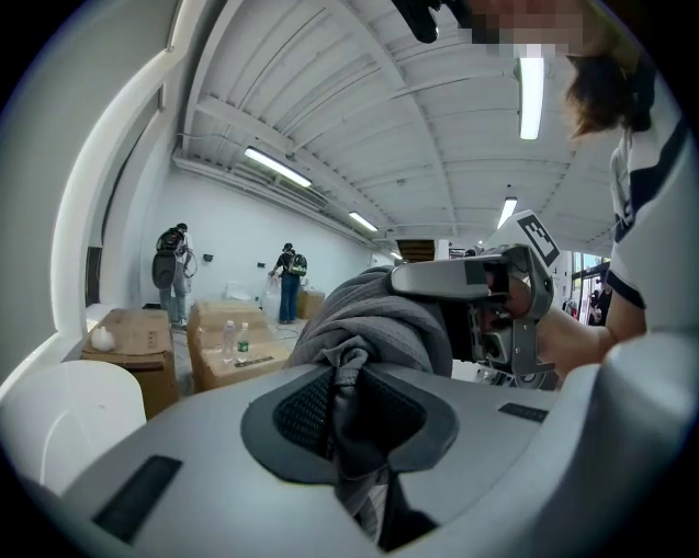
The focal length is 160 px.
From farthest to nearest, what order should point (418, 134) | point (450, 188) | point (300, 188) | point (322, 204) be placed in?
point (322, 204) > point (300, 188) > point (450, 188) > point (418, 134)

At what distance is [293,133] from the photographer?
5.662ft

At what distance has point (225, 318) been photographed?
95.5cm

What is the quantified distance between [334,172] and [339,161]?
9.27 inches

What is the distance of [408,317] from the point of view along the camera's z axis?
113 millimetres

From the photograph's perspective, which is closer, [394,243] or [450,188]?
[450,188]

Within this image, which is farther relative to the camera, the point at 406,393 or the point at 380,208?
the point at 380,208

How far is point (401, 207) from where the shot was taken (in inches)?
135.96

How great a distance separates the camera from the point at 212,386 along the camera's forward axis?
1.916 ft

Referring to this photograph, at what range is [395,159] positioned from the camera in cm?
208.5

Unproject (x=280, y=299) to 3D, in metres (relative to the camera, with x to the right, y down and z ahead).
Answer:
(-1.349, 0.409, 3.059)

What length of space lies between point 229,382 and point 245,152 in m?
2.542

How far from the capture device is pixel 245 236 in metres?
2.825

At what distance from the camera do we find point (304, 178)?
7.580 ft

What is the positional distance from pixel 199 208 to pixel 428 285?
3.493m

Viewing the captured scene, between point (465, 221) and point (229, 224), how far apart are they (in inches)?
194.16

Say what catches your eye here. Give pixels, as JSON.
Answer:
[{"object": "cloth", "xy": [376, 321]}]

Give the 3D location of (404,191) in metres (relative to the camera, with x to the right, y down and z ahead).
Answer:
(1.044, -1.660, 2.835)
